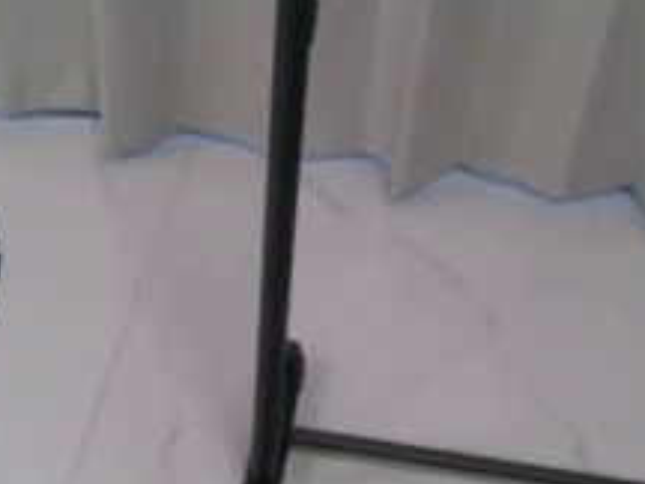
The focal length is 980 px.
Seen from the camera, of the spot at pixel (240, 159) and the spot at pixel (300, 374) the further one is the spot at pixel (240, 159).
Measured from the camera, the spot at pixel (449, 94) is 4 feet away.
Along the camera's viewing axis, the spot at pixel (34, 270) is 4 feet out.
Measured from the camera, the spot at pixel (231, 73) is 5 feet away.
